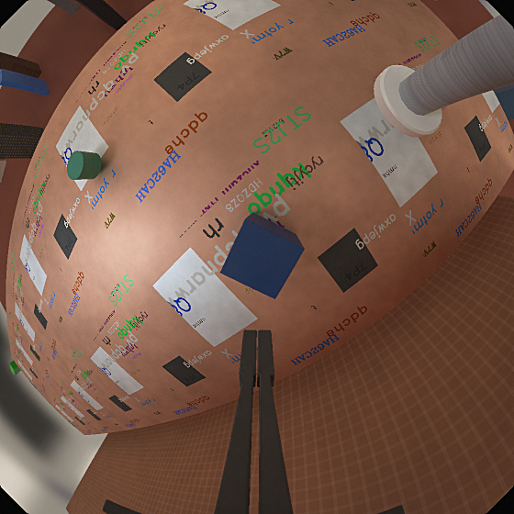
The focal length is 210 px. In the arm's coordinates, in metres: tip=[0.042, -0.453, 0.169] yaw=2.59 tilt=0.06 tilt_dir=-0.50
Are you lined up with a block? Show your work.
Block: at (262, 255)
Spot straight below the gripper: (263, 282)
Error right in the picture ≈ 0.001 m
Error up in the picture ≈ 0.048 m
Picture right, in the arm's axes = (cos(yaw), sin(yaw)) = (cos(2.59), sin(2.59)) = (-0.852, 0.524)
Picture up, in the arm's axes = (-sin(yaw), cos(yaw)) = (-0.524, -0.852)
Move = error right · picture right + error up · picture up = 0.001 · (-0.852, 0.524) + 0.048 · (-0.524, -0.852) = (-0.026, -0.040) m
Target = tip + move = (0.042, -0.453) + (-0.026, -0.040) = (0.016, -0.493) m
Length of the move = √((-0.026)² + (-0.040)²) = 0.048 m
Lined up (within 0.02 m)? 0.048 ≥ 0.02, so no
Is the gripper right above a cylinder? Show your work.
Cylinder: at (83, 165)
Spot straight below the gripper: (263, 282)
Error right in the picture ≈ -0.212 m
Error up in the picture ≈ 0.143 m
Picture right, in the arm's axes = (cos(yaw), sin(yaw)) = (cos(2.59), sin(2.59)) = (-0.852, 0.524)
Picture up, in the arm's axes = (-sin(yaw), cos(yaw)) = (-0.524, -0.852)
Move = error right · picture right + error up · picture up = -0.212 · (-0.852, 0.524) + 0.143 · (-0.524, -0.852) = (0.106, -0.233) m
Target = tip + move = (0.042, -0.453) + (0.106, -0.233) = (0.148, -0.686) m
Length of the move = √(0.106² + (-0.233)²) = 0.256 m
Lined up (within 0.02 m)? 0.256 ≥ 0.02, so no
